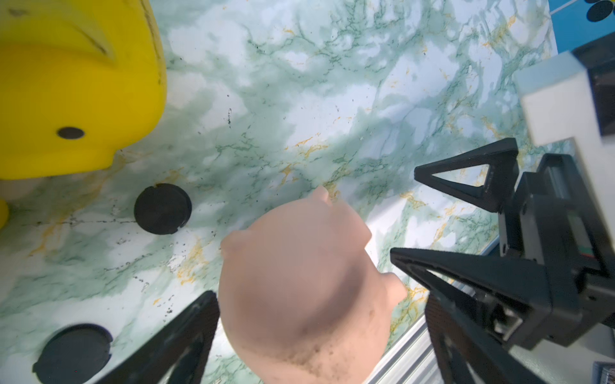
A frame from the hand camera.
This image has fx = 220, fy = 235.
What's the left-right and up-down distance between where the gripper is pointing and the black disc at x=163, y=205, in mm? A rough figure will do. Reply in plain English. You point straight at the black disc at x=163, y=205 after moving 113 mm to the left and 1 mm up.
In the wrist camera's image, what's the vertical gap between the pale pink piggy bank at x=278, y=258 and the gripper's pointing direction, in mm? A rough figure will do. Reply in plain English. To bring the jaws onto the pale pink piggy bank at x=278, y=258 vertically in the wrist view, the gripper should travel 5 mm up.
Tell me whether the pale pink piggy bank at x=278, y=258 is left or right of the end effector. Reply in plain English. Aligning the TCP with the pale pink piggy bank at x=278, y=258 requires a shift to the left.
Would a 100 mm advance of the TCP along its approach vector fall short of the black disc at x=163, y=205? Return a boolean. false
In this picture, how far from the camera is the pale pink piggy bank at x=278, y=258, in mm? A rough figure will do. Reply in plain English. The pale pink piggy bank at x=278, y=258 sits 110 mm from the camera.
